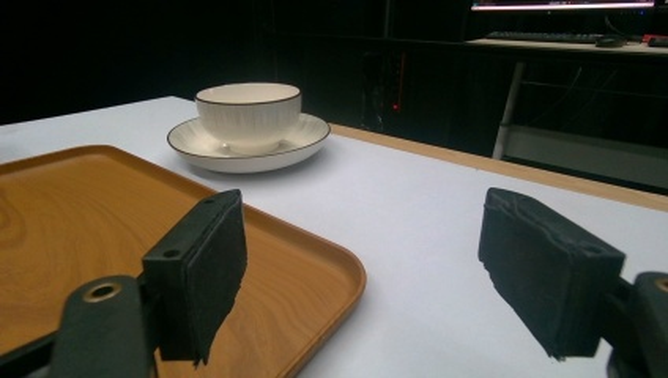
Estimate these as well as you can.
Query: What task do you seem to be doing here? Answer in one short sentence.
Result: I seem to be handling tableware on a table, perhaps to move it to or from the tray.
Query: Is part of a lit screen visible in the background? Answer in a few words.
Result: Yes, at the top right.
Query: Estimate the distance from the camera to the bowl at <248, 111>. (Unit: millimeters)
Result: 333
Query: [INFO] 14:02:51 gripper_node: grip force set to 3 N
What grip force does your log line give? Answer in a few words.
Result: 3 N
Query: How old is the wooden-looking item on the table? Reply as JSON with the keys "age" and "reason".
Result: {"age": null, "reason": "I can't tell its age from a photo."}
